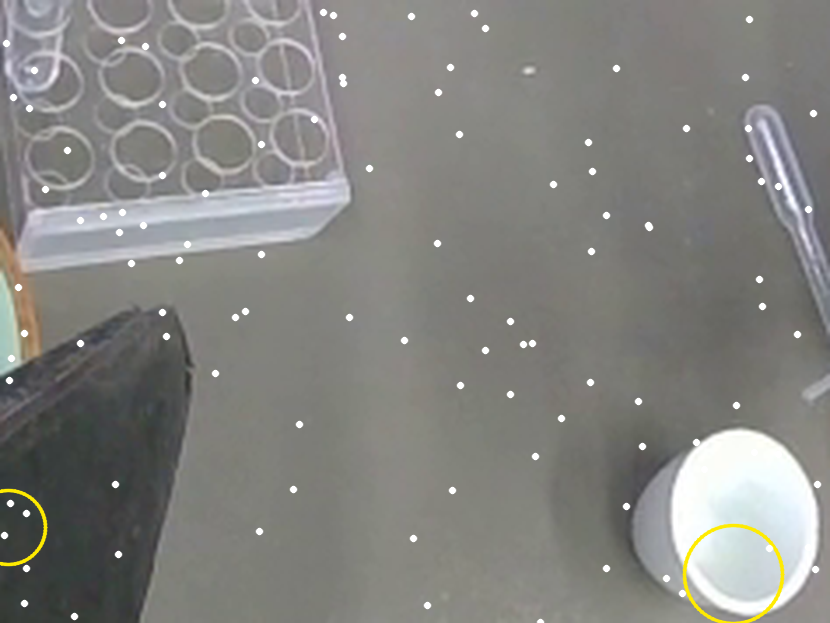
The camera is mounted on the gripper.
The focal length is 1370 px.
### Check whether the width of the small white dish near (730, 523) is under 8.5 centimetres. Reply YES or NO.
YES

